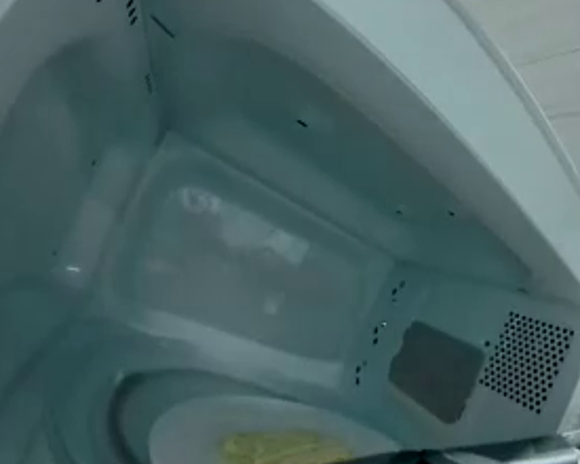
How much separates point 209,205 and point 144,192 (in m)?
0.060

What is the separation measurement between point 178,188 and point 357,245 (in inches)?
7.58

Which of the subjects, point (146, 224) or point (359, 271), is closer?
point (146, 224)

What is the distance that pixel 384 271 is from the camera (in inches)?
14.67

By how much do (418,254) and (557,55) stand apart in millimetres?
2403

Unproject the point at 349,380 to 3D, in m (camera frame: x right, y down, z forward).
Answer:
(0.061, 0.174, 0.348)

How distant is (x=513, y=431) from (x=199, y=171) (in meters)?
0.343

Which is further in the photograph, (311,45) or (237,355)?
(237,355)

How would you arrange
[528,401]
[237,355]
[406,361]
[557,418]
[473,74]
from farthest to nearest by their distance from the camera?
1. [237,355]
2. [406,361]
3. [528,401]
4. [557,418]
5. [473,74]

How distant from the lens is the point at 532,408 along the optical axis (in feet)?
0.495

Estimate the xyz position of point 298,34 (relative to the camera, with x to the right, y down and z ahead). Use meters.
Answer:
(-0.001, -0.055, 0.090)

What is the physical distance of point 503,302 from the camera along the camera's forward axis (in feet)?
0.700

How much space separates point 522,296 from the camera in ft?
0.652

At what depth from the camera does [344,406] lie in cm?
32.6

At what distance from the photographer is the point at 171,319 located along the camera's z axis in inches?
12.61

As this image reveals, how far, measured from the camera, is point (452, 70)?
86 mm

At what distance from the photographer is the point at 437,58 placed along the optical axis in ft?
0.276

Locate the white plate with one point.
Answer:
(190, 439)
